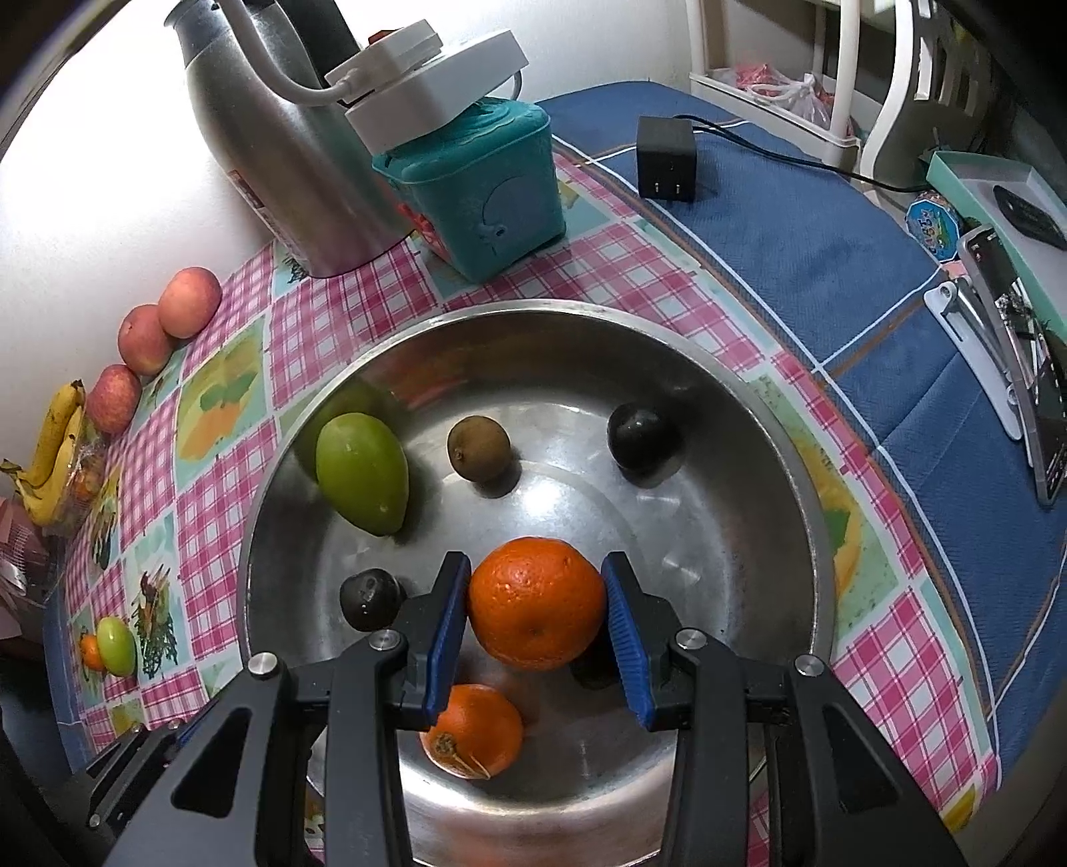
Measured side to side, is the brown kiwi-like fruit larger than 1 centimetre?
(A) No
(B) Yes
B
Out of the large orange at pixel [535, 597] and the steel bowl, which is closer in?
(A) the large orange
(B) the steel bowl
A
